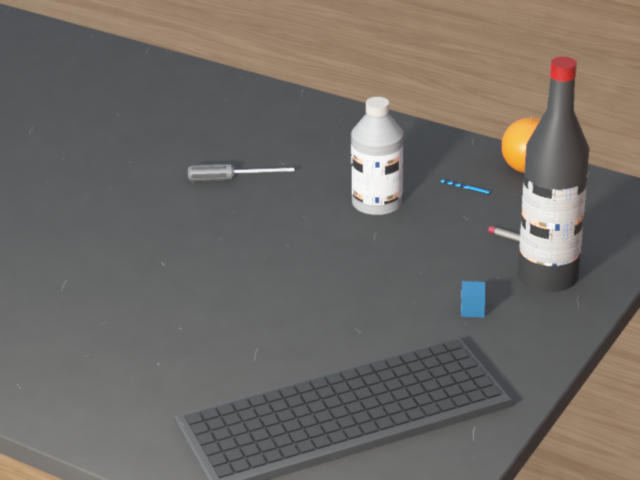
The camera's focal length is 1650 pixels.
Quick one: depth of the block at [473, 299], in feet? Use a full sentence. The range from the camera to the block at [473, 299] is 6.6 feet.
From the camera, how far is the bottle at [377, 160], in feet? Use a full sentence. Seen from the camera, the bottle at [377, 160] lies at a depth of 7.1 feet.
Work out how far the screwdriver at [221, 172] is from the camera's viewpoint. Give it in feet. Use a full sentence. In camera coordinates, the screwdriver at [221, 172] has a depth of 7.5 feet.
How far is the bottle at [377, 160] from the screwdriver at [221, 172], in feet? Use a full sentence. A straight line from the bottle at [377, 160] to the screwdriver at [221, 172] would be 0.8 feet long.
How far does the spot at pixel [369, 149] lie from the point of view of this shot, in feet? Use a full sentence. The spot at pixel [369, 149] has a depth from the camera of 7.1 feet.
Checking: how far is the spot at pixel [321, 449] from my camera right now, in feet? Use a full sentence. Relative to the camera, the spot at pixel [321, 449] sits at a depth of 5.9 feet.
